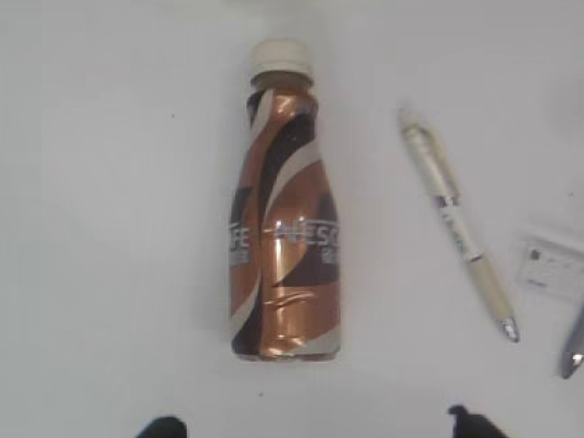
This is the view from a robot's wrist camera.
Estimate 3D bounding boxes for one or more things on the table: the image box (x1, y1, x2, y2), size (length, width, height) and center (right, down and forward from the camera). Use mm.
1. brown coffee bottle: [230, 40, 340, 360]; [158, 53, 59]; [-4, -9, 357] mm

